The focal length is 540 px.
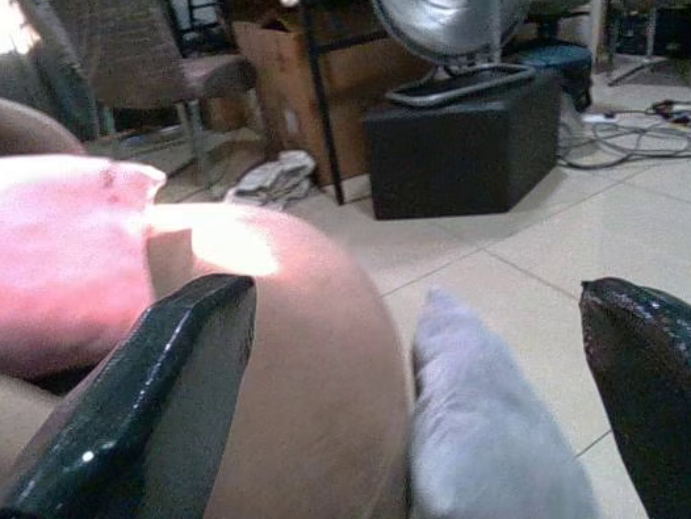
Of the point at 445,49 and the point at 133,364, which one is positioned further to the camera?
the point at 445,49

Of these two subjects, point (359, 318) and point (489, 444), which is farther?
point (359, 318)

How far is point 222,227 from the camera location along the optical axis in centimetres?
65.9

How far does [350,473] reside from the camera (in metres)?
0.379

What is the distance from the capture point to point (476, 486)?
0.361 m

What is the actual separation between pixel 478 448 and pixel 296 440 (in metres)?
0.130

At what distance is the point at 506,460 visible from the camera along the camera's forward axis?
1.248 feet

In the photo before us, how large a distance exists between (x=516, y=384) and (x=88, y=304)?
348mm

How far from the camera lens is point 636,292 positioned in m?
0.086

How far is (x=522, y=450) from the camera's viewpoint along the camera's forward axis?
1.287 ft

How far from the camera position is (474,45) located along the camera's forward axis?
126.1 cm

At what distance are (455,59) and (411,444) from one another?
1.091 m

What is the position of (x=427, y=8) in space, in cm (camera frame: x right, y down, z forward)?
(19.3, -58.8, 122.8)

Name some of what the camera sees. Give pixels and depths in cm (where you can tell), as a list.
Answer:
- black box (463, 146)
- crumpled cloth (272, 179): 155.1 cm
- chair (121, 47)
- dark table (312, 76)

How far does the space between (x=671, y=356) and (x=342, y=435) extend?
1.135ft

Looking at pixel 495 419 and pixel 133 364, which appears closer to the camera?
pixel 133 364

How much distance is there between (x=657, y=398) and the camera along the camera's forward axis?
7.5 cm

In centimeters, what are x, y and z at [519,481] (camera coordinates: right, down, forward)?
(12.4, 15.8, 37.7)
